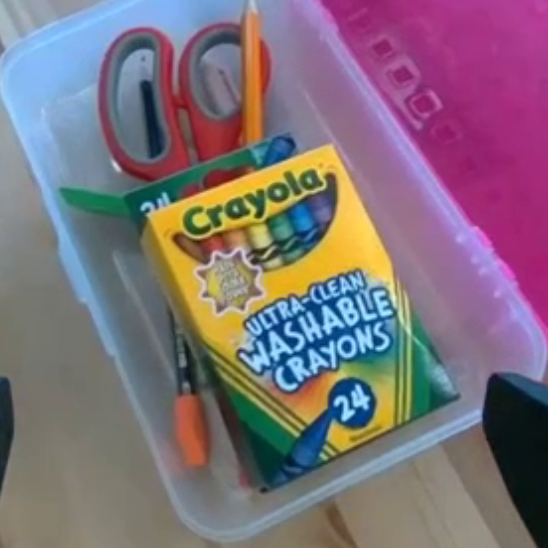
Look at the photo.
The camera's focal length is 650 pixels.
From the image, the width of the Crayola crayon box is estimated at sixty-nine millimetres.
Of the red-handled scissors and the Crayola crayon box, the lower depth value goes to the Crayola crayon box.
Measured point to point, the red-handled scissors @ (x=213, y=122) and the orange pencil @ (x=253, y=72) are twenty-six millimetres apart.
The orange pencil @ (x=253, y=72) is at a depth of two hundred sixty-two millimetres.
